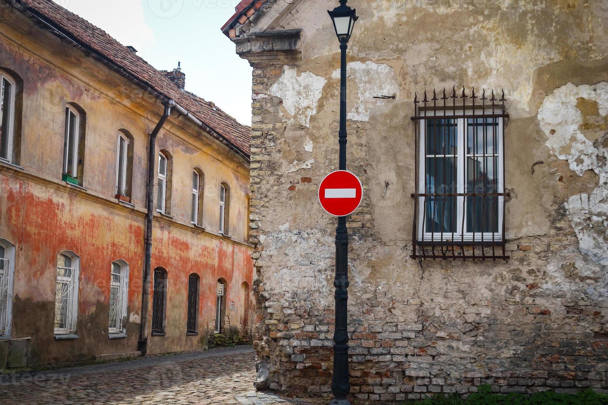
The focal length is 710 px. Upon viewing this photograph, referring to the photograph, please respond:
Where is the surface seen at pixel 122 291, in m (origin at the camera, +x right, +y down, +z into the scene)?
(-4.90, 2.41, 19.30)

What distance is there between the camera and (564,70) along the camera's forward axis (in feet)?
32.2

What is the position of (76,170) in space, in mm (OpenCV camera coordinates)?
(-5437, -765, 17047)

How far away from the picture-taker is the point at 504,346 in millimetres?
9523

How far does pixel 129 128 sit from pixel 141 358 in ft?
20.4

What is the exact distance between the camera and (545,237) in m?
9.62

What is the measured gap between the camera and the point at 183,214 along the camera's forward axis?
23.0 meters

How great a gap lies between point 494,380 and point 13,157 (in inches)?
406

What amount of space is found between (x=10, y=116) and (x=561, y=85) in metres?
10.6

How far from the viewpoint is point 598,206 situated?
959 centimetres

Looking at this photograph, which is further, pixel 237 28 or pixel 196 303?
pixel 196 303

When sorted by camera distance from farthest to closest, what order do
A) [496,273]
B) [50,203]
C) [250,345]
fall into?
[250,345] → [50,203] → [496,273]

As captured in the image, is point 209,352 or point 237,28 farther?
point 209,352

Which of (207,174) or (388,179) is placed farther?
(207,174)

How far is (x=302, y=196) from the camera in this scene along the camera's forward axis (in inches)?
408

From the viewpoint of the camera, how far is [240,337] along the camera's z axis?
27531 mm

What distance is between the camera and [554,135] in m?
9.76

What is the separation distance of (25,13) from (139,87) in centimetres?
519

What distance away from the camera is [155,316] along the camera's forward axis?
69.9ft

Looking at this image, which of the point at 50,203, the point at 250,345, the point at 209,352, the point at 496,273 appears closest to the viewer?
the point at 496,273

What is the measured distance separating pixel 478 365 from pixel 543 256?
1698mm

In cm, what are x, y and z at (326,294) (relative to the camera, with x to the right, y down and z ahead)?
(32, 131, 1009)

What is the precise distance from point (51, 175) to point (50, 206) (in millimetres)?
692
